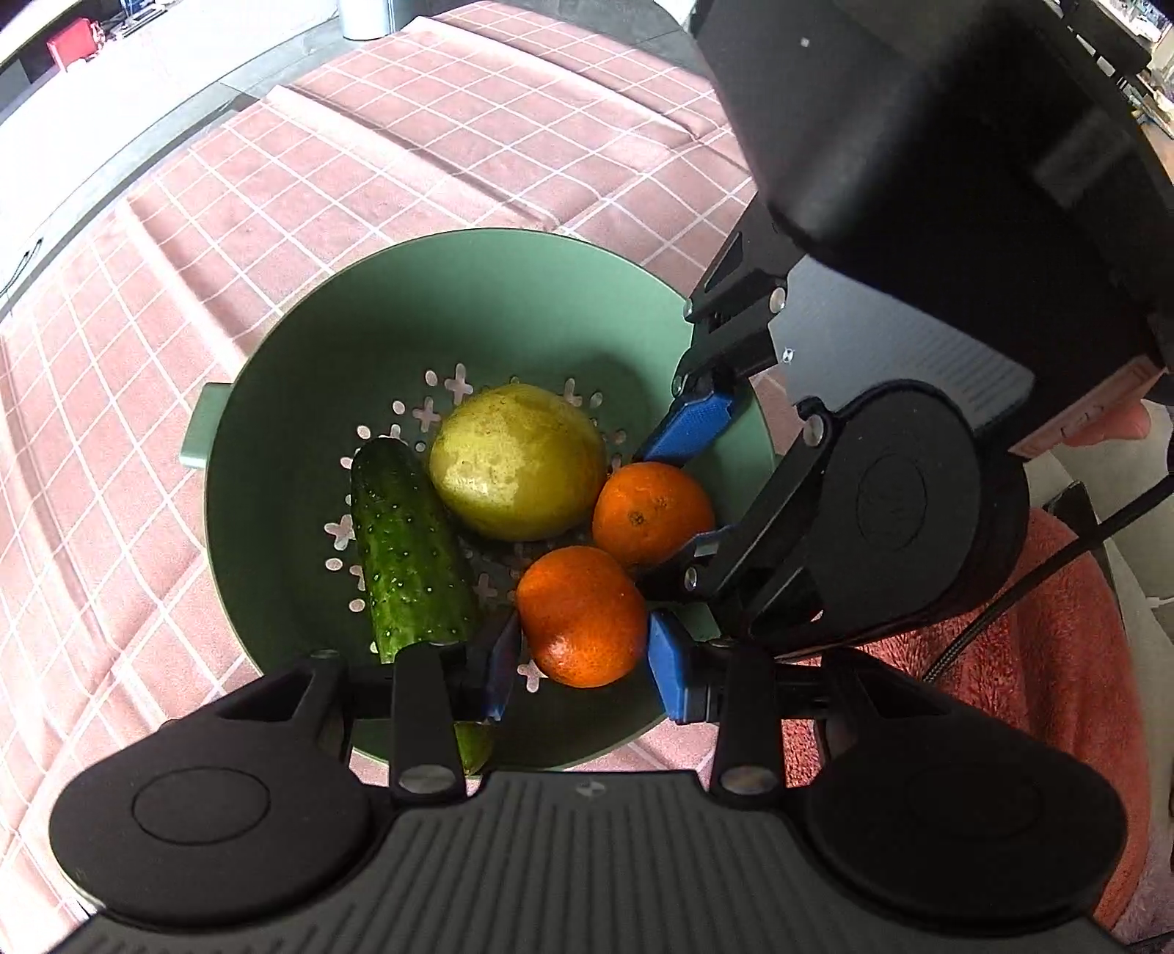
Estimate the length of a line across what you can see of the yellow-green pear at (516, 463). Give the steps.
Physical size ≈ 5.6 cm
Opposite edges: (485, 536), (549, 391)
Apparent size = √((549 - 485)² + (536 - 391)²) = 158 px
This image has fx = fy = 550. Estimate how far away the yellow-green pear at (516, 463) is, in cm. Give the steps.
Distance = focal length × physical size / apparent size = 550 × 5.6 / 158 = 19.5 cm
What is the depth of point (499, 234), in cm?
19.1
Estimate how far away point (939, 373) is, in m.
0.081
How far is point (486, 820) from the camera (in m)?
0.052
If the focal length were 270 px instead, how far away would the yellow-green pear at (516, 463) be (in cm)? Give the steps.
Distance = focal length × physical size / apparent size = 270 × 5.6 / 158 = 9.6 cm
